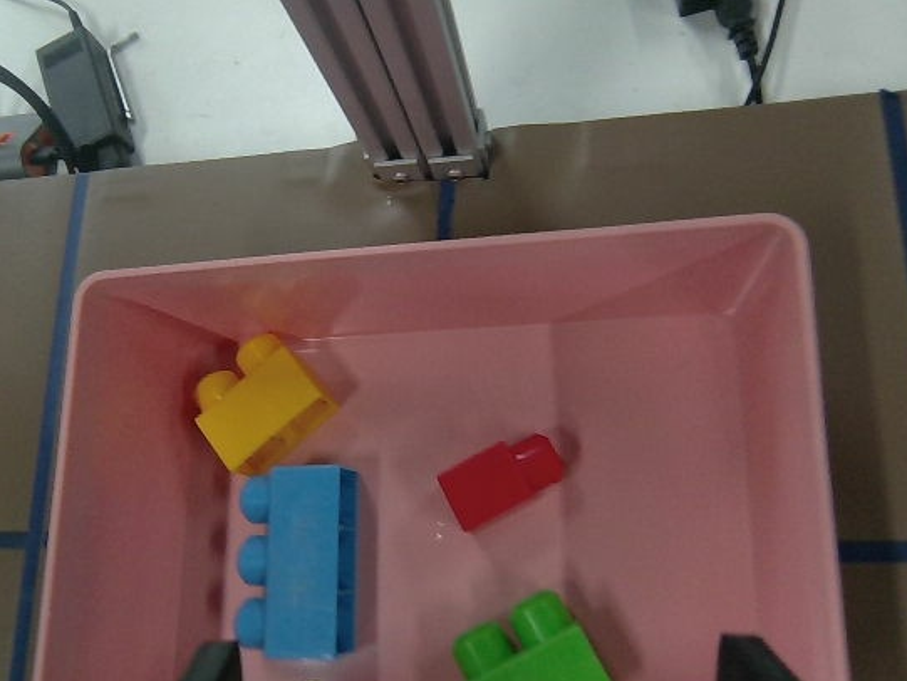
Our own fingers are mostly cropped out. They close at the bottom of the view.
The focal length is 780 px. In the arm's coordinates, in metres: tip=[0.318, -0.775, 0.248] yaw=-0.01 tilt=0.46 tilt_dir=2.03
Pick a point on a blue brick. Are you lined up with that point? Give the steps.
Blue brick: at (304, 562)
Going straight down, the gripper lands at: (550, 629)
Offset right in the picture ≈ -0.118 m
Offset up in the picture ≈ 0.034 m
Picture right, in the arm's axes = (cos(yaw), sin(yaw)) = (cos(-0.01), sin(-0.01)) = (1.000, -0.010)
Picture up, in the arm's axes = (-sin(yaw), cos(yaw)) = (0.010, 1.000)
Move = offset right · picture right + offset up · picture up = -0.118 · (1.000, -0.010) + 0.034 · (0.010, 1.000) = (-0.118, 0.035) m
Target = tip + move = (0.318, -0.775) + (-0.118, 0.035) = (0.200, -0.740) m
Distance to move = √((-0.118)² + 0.035²) = 0.123 m
Lined up (within 0.02 m)? 0.123 ≥ 0.02, so no
